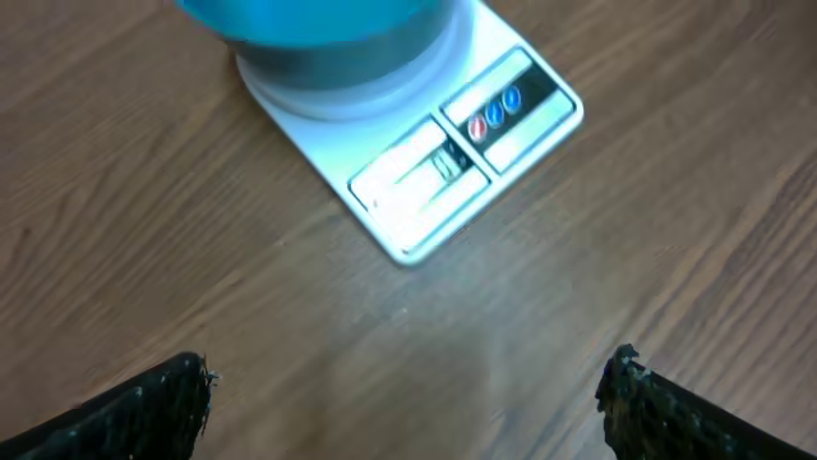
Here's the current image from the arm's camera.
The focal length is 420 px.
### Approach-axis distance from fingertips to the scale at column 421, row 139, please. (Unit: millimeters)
Roughly 176 millimeters.

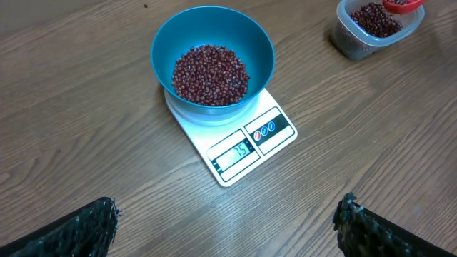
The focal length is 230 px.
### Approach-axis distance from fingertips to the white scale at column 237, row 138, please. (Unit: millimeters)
Roughly 243 millimeters.

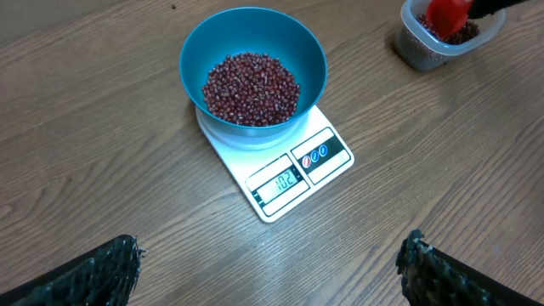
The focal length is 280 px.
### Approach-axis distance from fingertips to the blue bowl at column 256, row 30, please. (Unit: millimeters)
Roughly 324 millimeters.

